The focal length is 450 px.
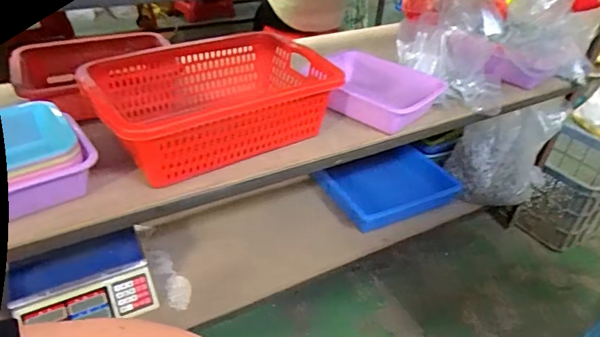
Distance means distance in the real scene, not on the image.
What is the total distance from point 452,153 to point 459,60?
1.204 feet

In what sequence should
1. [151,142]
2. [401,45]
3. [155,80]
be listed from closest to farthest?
[151,142] → [155,80] → [401,45]

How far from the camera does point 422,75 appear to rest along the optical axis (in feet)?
3.683

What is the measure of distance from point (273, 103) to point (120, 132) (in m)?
0.250

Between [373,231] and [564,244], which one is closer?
[373,231]

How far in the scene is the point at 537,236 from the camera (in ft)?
5.285

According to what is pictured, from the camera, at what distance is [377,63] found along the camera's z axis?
1.157 metres

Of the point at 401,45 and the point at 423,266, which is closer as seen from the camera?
the point at 401,45

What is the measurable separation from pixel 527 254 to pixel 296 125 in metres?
1.164

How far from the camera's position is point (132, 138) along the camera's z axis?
0.678 meters

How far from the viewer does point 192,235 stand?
112.0 cm

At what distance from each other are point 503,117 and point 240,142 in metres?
0.871

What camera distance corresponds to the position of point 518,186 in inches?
54.28

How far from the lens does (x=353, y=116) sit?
101.5 cm

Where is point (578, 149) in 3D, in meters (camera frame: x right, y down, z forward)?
(1.096, -0.074, 1.770)

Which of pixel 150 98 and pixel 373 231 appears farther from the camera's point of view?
pixel 373 231

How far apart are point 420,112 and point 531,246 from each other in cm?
92.4

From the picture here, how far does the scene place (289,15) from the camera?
159.5cm

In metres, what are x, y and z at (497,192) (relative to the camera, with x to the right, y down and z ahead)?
(0.603, 0.074, 1.372)

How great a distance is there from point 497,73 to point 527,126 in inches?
7.30

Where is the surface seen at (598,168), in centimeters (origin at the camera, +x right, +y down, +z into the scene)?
(117.6, 0.1, 176.8)

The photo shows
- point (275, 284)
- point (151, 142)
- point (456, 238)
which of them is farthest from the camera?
point (456, 238)

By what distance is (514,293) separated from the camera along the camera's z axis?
1475 mm
